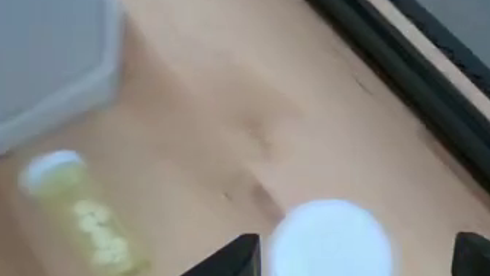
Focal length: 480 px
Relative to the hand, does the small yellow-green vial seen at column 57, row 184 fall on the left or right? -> left
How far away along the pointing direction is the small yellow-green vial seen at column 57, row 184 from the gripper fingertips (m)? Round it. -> around 0.11 m
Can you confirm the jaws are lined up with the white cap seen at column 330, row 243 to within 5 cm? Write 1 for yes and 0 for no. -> 1
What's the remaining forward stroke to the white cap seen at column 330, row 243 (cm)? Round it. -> around 5 cm
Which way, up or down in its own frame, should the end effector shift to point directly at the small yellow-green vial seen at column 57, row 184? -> down
